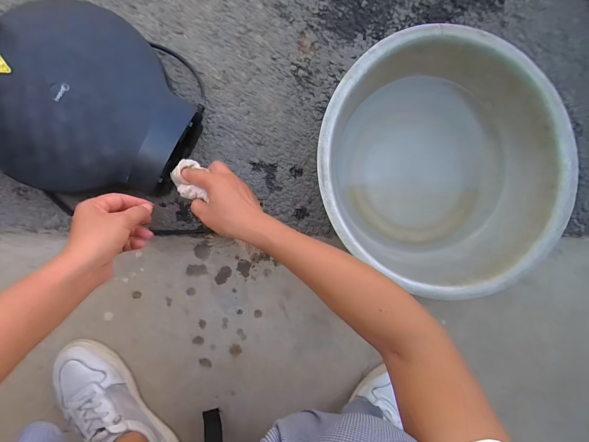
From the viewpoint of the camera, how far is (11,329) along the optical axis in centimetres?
25.7

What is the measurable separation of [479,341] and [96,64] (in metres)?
0.824

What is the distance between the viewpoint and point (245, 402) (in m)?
0.486

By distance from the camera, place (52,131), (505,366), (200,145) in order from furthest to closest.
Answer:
(505,366) > (200,145) > (52,131)

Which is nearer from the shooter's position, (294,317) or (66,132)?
(66,132)

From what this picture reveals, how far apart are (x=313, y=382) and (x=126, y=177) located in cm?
42.1

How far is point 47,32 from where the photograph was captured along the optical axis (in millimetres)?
386

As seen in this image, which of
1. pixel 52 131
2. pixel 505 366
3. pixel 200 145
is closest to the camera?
pixel 52 131

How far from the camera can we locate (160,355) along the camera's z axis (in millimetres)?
473

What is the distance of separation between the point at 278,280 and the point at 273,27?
0.403 m

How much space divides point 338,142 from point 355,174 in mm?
58

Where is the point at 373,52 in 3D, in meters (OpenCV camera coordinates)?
(0.102, -0.217, 0.388)

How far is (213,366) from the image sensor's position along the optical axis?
19.05 inches

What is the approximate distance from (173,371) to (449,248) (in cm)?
47.1

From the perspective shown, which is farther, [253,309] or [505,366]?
[505,366]

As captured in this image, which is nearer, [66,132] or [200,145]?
[66,132]

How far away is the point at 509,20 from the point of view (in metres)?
0.507

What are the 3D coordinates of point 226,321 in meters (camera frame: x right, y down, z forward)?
(-0.109, 0.160, 0.482)

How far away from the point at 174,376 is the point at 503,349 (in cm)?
62.2

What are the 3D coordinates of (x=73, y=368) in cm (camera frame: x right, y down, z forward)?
(-30.9, 20.6, 42.4)

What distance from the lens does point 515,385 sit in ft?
1.973

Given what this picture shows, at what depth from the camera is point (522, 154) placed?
44.2 cm

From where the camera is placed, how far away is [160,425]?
45.7 cm
